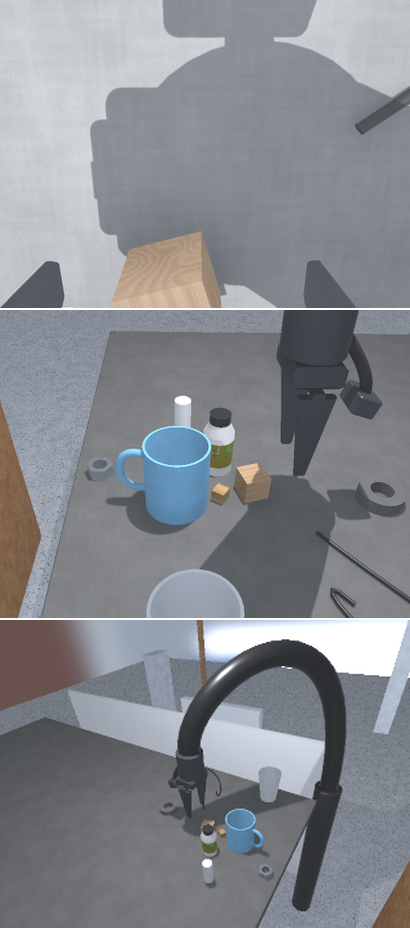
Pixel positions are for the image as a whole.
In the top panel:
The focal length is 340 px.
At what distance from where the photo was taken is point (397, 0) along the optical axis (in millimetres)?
132

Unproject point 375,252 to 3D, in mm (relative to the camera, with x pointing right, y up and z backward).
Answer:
(83, -48, -166)

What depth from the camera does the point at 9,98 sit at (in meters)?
0.141

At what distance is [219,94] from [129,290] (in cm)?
8.6

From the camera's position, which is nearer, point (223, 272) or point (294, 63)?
point (294, 63)

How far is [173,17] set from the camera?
132 millimetres

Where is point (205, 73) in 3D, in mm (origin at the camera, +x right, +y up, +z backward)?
(0, 33, -139)

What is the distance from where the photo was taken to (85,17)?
13.2 centimetres

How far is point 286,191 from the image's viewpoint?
0.510 feet

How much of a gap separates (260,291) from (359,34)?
0.127 metres

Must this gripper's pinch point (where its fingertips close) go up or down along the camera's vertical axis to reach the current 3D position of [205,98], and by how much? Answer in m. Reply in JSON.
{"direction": "up", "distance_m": 0.057}

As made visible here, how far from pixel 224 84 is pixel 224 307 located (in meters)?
0.113

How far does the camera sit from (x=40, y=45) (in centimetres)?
13.4

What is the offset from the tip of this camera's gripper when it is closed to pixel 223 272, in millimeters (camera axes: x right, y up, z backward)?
(15, -25, -77)

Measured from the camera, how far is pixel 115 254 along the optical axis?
164mm

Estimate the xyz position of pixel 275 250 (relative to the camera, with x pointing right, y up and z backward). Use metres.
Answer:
(0.034, -0.047, -0.165)

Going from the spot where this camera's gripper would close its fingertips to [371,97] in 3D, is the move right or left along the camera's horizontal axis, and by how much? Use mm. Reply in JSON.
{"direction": "right", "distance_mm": 76}

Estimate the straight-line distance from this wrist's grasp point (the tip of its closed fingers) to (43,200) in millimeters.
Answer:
94

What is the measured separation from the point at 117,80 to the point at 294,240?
0.357ft

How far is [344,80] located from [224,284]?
111 mm

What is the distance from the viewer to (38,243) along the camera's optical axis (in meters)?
0.161

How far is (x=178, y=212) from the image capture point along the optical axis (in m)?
0.158

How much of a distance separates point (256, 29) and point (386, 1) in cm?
5.1

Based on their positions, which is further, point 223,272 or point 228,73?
point 223,272

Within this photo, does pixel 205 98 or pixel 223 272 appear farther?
pixel 223 272
